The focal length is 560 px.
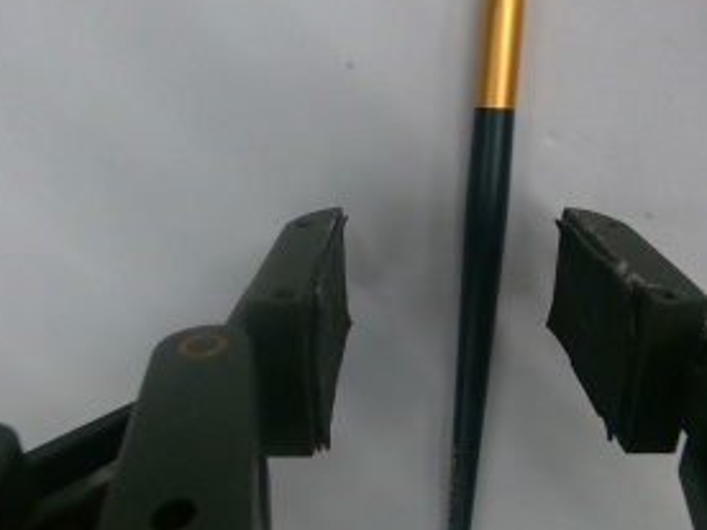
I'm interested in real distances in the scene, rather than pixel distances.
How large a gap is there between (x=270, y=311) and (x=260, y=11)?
0.201 feet

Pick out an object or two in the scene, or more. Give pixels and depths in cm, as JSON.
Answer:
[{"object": "brush", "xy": [477, 339], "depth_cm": 11.4}]

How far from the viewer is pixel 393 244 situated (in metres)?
0.11

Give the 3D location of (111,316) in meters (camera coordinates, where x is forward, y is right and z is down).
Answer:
(0.125, -0.051, 0.011)

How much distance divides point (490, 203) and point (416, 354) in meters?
0.04

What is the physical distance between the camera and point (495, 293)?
111mm

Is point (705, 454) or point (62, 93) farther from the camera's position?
point (62, 93)

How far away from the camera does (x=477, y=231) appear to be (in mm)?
106

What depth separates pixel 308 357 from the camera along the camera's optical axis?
7.4cm

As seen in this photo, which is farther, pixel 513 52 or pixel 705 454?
pixel 513 52

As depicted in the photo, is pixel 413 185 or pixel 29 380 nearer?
pixel 413 185

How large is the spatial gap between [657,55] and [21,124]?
0.399 feet

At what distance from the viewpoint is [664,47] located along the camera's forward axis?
97mm

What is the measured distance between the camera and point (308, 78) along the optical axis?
0.11m

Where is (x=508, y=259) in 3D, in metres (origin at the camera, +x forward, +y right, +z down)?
(0.112, 0.032, -0.001)

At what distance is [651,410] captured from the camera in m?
0.07

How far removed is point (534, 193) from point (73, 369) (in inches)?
4.20

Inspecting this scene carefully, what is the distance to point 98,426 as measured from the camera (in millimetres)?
73
